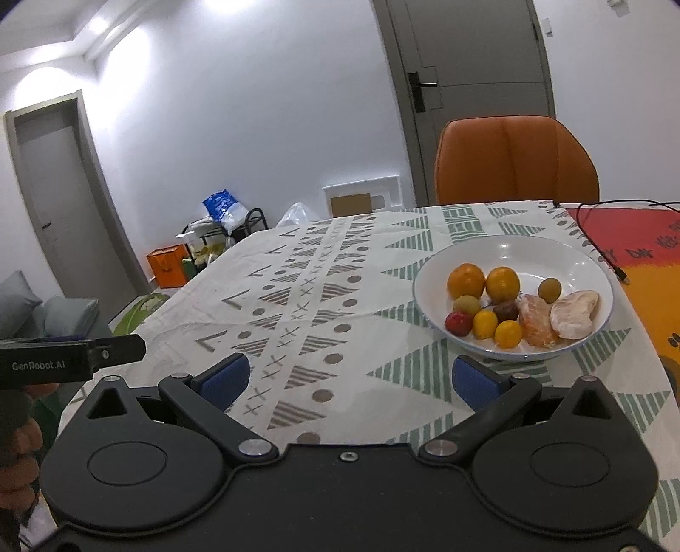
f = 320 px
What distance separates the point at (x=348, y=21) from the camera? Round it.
1.3 metres
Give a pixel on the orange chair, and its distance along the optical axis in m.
(x=516, y=162), 0.7 metres
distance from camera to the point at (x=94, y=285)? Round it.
2.1 metres
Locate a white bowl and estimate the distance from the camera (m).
(x=552, y=250), 0.3 metres
